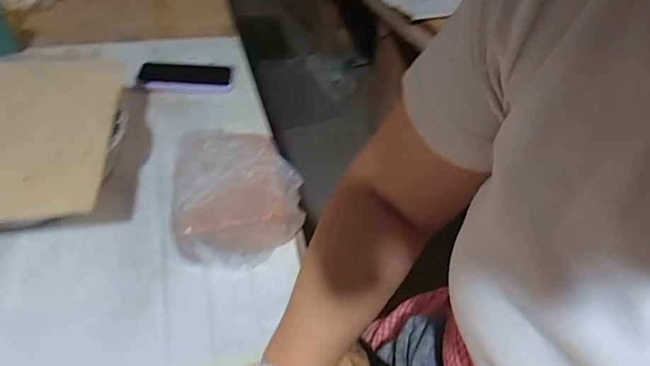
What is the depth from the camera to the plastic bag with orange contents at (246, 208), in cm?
49.1
